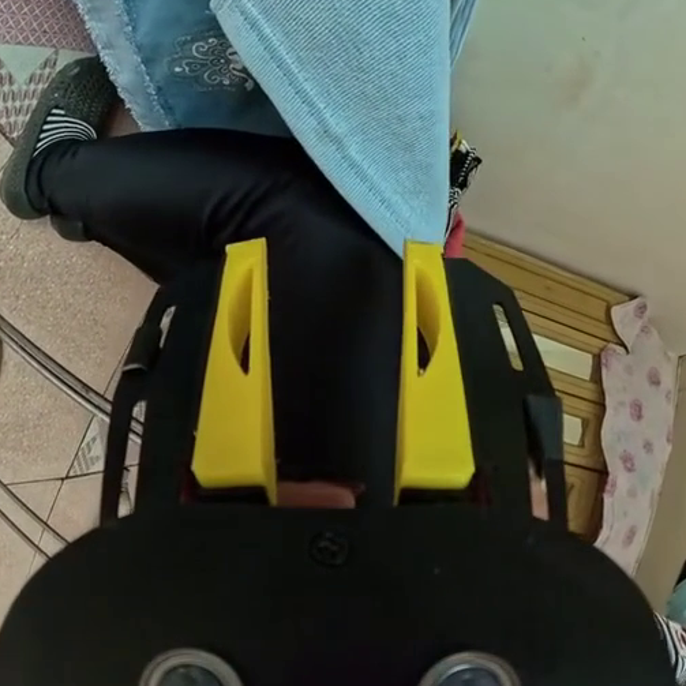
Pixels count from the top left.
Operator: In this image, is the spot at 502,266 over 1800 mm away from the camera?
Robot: yes
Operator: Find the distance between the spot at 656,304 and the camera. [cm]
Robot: 237.4 cm
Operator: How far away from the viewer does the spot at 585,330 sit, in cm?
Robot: 237.8 cm
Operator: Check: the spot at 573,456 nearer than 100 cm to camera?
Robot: no
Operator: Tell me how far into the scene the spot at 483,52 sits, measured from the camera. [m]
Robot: 1.211 m
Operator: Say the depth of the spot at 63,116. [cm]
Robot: 51.3 cm
